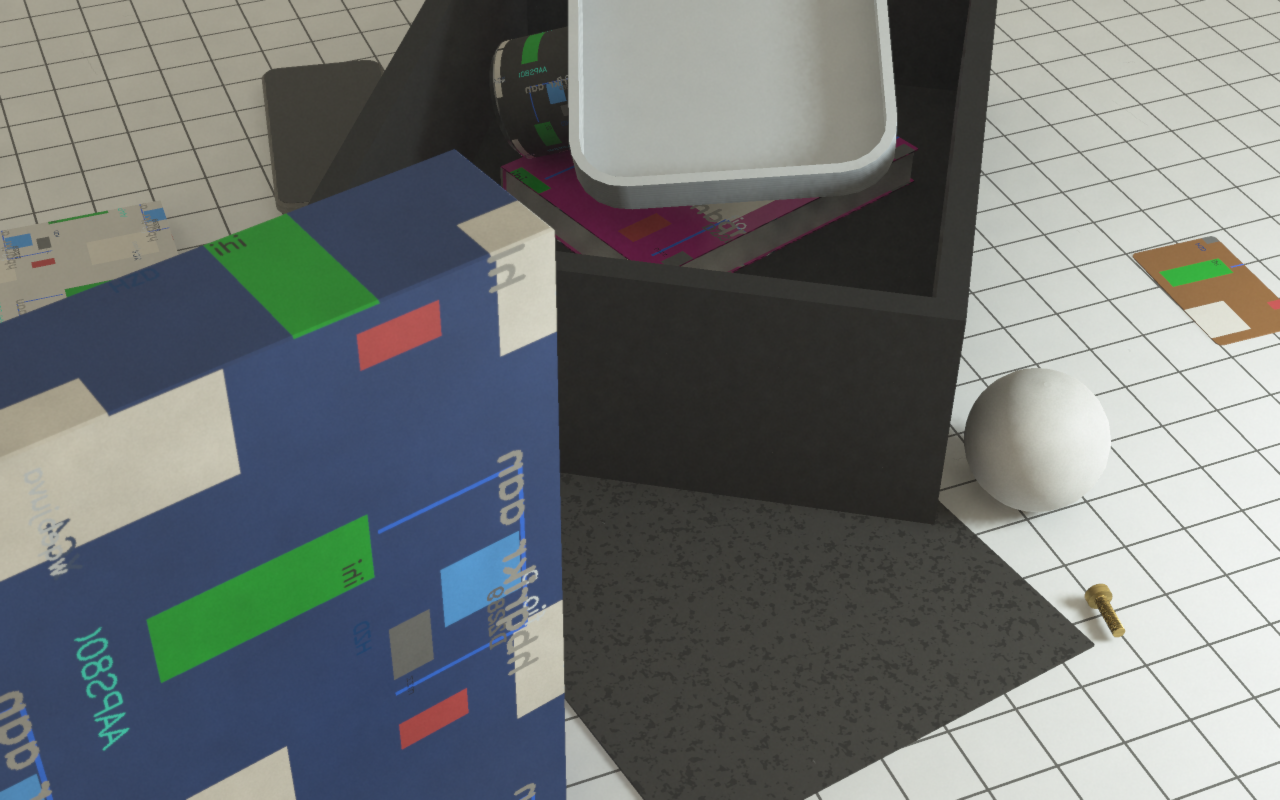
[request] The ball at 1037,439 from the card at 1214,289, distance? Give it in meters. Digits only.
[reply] 0.235
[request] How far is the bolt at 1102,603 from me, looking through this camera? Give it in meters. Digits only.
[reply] 0.831
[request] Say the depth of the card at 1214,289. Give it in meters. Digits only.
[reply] 1.020
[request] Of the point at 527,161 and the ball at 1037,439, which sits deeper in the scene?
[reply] point at 527,161
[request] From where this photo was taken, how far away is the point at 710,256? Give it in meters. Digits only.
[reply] 1.002
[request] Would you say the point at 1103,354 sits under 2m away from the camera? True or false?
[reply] true
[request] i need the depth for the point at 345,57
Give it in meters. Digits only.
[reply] 1.198
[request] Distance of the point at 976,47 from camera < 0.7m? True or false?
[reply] false
